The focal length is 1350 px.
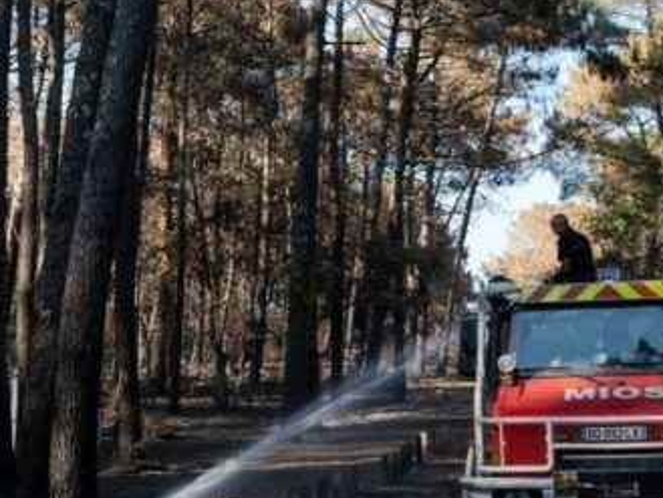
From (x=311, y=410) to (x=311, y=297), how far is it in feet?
19.7

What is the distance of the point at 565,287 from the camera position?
11.4 m

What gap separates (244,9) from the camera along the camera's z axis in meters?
41.2

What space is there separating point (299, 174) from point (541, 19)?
18.1 feet

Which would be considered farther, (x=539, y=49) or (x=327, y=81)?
(x=327, y=81)

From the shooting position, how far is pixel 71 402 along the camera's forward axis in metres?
13.4

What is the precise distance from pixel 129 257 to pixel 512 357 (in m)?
13.5

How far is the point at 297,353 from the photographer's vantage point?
28272 mm

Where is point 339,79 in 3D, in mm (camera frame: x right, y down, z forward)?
(190, -4381, 35398)

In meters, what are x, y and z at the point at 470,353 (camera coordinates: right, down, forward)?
(1.12, 0.85, 11.12)

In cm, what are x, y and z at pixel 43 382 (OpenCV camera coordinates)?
(-333, 153, 1538)

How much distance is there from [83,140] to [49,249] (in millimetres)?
1329

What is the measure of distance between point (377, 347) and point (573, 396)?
38994 mm

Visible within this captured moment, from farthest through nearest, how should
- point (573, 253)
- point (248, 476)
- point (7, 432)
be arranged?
point (248, 476)
point (7, 432)
point (573, 253)

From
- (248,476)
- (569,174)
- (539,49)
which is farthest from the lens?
(569,174)

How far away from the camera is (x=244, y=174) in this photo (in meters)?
50.9

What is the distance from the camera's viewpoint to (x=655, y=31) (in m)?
54.7

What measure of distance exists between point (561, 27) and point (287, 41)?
37.5 ft

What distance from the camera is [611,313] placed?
11.3 metres

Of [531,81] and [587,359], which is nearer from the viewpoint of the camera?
[587,359]

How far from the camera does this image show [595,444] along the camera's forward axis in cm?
1040

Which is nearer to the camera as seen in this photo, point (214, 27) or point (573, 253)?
point (573, 253)

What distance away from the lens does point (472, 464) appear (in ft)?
36.0
